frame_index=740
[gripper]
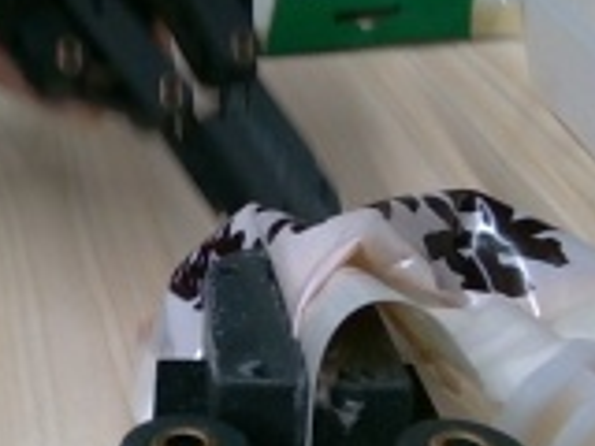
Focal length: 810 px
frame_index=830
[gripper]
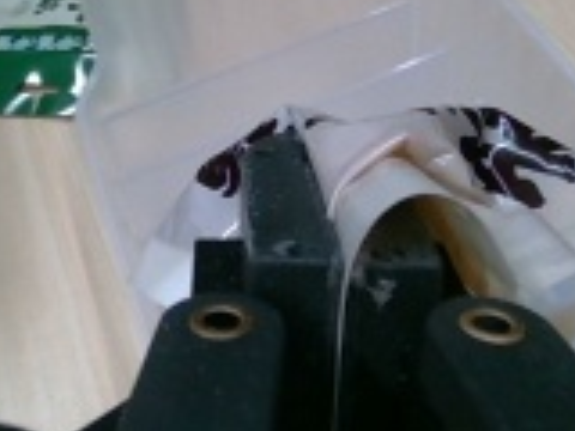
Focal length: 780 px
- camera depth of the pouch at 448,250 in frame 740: 11.5 centimetres
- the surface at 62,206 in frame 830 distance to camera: 33.2 centimetres
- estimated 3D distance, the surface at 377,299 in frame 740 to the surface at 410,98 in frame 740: 18.5 centimetres
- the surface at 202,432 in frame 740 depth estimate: 7.1 centimetres
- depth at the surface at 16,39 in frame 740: 16.4 centimetres
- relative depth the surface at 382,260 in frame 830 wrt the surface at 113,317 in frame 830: -22.5 centimetres
